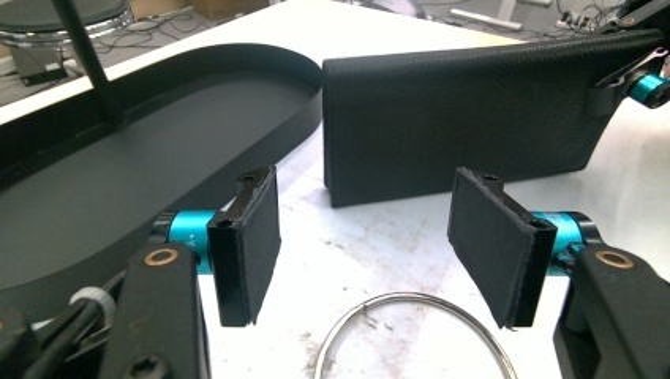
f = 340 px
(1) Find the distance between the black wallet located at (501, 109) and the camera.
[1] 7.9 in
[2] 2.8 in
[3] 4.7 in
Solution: 1
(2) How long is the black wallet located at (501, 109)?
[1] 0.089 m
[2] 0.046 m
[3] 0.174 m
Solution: 3
